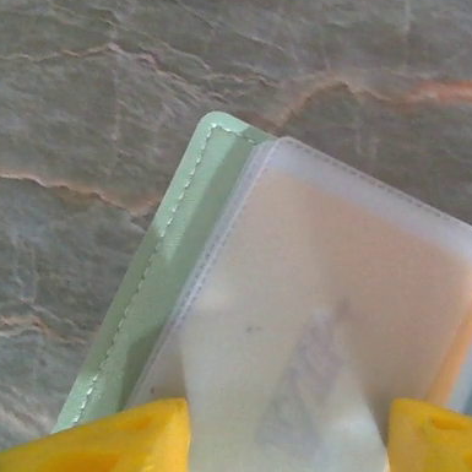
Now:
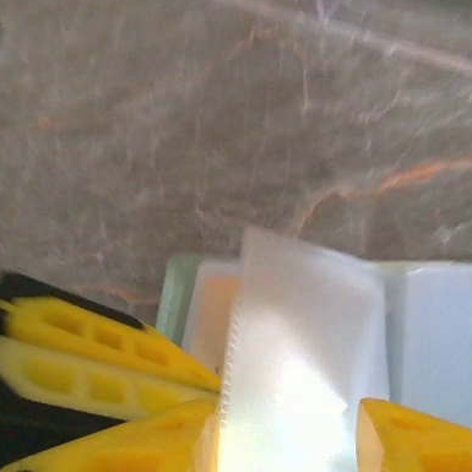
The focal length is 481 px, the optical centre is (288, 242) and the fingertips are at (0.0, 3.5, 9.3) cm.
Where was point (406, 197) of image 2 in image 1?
[444, 122]
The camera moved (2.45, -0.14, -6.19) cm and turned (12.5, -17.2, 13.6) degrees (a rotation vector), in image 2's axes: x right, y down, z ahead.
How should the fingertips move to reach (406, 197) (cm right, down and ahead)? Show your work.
In image 1: (444, 122)
Lens distortion: small
With the camera's turn undone = (444, 122) rotated by (-12.5, 17.2, -13.6) degrees = (589, 165)
Disparity in x = 589 - 406 = 183 px
Pixels from centre = 589 - 288 = 301 px
Depth = (focal length · move right - pixels from centre · move ahead) / disparity = (481 · 2.45 - 301 · (-6.19)) / 183 = (1178.45 - (-1863.19)) / 183 = 3041.64 / 183 = 16.6 cm
Right of the camera = (x - centre x) · depth / focal length = (406 - 288) · 16.6 / 481 = 4.1 cm
Down from the camera = (y - centre y) · depth / focal length = (197 - 242) · 16.6 / 481 = -1.6 cm
Offset = (right, down, depth) - fingertips = (4.1, -1.6, 16.6) - (0.0, 3.5, 9.3) = (4.1, -5.1, 7.3) cm
Between the fingers? no
